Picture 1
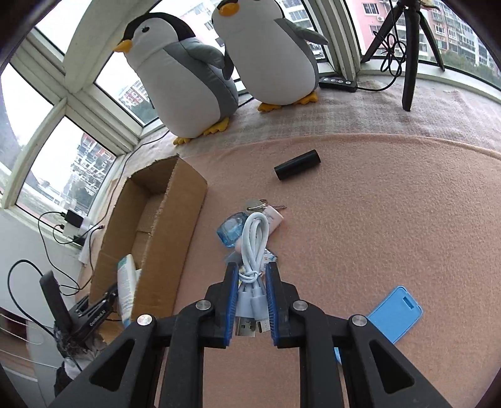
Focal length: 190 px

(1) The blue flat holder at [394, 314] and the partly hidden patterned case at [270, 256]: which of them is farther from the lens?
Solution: Comparing the partly hidden patterned case at [270, 256] and the blue flat holder at [394, 314], the more distant object is the partly hidden patterned case.
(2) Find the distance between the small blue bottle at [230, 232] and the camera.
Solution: In camera coordinates, the small blue bottle at [230, 232] has a depth of 20 cm.
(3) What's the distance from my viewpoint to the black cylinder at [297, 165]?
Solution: The depth of the black cylinder at [297, 165] is 20 cm.
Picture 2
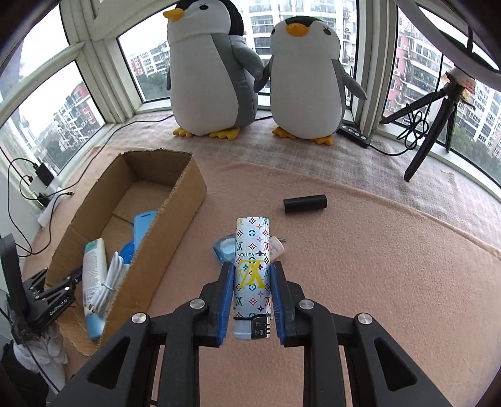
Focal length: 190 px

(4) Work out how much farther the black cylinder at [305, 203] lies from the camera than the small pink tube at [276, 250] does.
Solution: The front-to-back separation from the small pink tube at [276, 250] back to the black cylinder at [305, 203] is 3 cm.
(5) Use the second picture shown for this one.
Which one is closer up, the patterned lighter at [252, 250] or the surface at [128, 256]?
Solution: Measured from the camera, the closer of the patterned lighter at [252, 250] and the surface at [128, 256] is the patterned lighter at [252, 250].
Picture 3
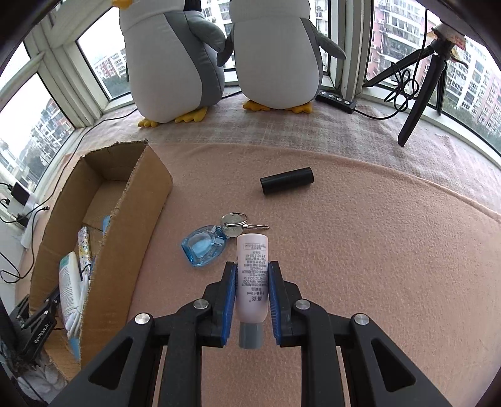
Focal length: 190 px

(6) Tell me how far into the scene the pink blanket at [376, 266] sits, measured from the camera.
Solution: From where the picture was taken, the pink blanket at [376, 266] is about 14 cm away.
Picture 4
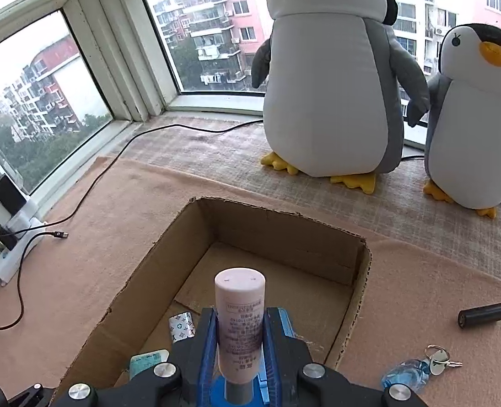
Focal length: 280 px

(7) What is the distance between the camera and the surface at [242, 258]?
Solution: The camera depth at the surface at [242, 258] is 28 cm.
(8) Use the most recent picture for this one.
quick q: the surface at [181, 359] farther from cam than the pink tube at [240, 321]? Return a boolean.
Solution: False
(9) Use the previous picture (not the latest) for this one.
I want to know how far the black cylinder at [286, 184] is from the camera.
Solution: Relative to the camera, the black cylinder at [286, 184] sits at a depth of 18 cm.
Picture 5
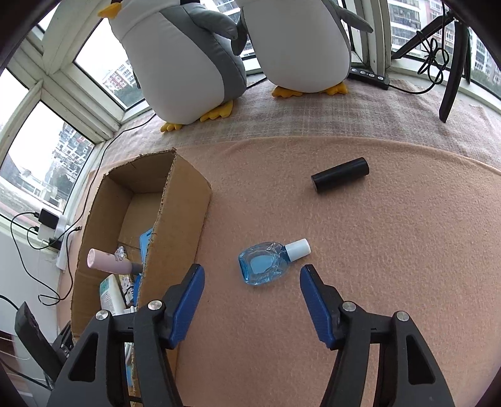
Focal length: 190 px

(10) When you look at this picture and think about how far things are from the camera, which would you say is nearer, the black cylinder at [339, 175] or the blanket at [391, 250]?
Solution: In the comparison between the black cylinder at [339, 175] and the blanket at [391, 250], the closer to the camera is the blanket.
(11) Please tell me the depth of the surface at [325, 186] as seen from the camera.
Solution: In this image, the depth of the surface at [325, 186] is roughly 15 cm.
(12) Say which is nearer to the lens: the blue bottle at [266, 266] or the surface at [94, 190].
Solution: For the blue bottle at [266, 266] versus the surface at [94, 190], closer to the camera is the blue bottle at [266, 266].
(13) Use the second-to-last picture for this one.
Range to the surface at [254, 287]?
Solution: The camera sees the surface at [254, 287] at a depth of 10 cm.
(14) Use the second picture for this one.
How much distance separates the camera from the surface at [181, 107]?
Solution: In camera coordinates, the surface at [181, 107] has a depth of 30 cm.
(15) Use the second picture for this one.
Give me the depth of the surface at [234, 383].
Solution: The distance between the lens and the surface at [234, 383] is 13 cm.
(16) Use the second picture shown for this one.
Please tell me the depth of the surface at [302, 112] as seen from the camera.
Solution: The distance between the lens and the surface at [302, 112] is 26 cm.
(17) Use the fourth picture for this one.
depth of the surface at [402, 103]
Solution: In camera coordinates, the surface at [402, 103] has a depth of 28 cm.
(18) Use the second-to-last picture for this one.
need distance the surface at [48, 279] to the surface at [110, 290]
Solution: Taking depth into account, the surface at [48, 279] and the surface at [110, 290] are 13 cm apart.
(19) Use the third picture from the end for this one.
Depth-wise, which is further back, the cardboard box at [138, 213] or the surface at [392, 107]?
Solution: When the cardboard box at [138, 213] and the surface at [392, 107] are compared by camera distance, the farther is the surface at [392, 107].
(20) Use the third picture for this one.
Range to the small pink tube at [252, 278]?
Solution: The small pink tube at [252, 278] appears at a camera distance of 11 cm.
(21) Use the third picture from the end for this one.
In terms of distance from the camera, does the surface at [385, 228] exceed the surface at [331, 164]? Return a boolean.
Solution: False
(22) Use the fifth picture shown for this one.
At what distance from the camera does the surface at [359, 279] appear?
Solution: From the lens, the surface at [359, 279] is about 12 cm away.
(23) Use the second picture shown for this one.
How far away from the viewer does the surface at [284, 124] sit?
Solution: The surface at [284, 124] appears at a camera distance of 29 cm.
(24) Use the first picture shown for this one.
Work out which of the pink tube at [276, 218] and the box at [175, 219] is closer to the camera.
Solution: For the pink tube at [276, 218] versus the box at [175, 219], closer to the camera is the pink tube.
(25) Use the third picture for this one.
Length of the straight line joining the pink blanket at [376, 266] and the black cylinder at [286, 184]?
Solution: The Euclidean distance from the pink blanket at [376, 266] to the black cylinder at [286, 184] measures 11 cm.
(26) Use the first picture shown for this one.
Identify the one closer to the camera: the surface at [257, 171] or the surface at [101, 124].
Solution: Looking at the surface at [257, 171] and the surface at [101, 124], what sits nearer the lens is the surface at [257, 171].
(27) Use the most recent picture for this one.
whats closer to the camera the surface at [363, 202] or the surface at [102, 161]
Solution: Between the surface at [363, 202] and the surface at [102, 161], the lens is nearest to the surface at [363, 202].
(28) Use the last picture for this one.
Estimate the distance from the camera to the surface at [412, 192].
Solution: The image puts the surface at [412, 192] at a depth of 13 cm.
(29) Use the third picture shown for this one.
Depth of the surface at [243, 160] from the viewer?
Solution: The surface at [243, 160] sits 22 cm from the camera.
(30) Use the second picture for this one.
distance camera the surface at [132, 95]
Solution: The camera sees the surface at [132, 95] at a depth of 46 cm.
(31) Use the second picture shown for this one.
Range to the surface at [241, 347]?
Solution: The camera sees the surface at [241, 347] at a depth of 15 cm.
